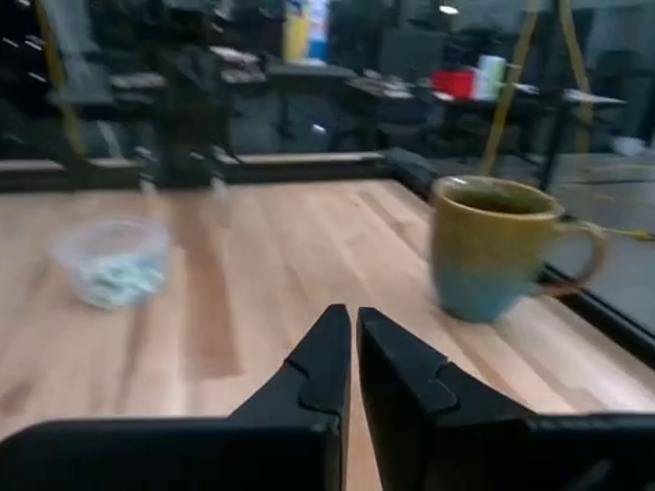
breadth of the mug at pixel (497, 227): 14.4 centimetres
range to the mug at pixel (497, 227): 34.2 centimetres
